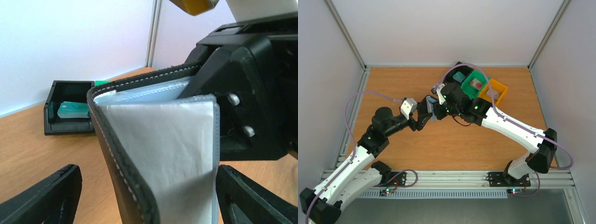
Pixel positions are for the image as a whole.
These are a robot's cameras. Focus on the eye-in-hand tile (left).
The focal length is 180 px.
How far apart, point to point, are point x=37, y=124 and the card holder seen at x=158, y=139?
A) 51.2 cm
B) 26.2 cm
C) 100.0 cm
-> A
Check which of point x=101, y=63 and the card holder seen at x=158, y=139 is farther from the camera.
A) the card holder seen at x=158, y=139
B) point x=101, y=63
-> B
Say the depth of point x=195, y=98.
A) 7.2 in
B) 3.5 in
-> B
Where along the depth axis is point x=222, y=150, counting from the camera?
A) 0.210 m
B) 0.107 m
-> B
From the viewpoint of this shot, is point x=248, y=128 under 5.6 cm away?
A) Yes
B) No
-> B
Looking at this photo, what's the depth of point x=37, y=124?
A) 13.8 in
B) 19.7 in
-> B
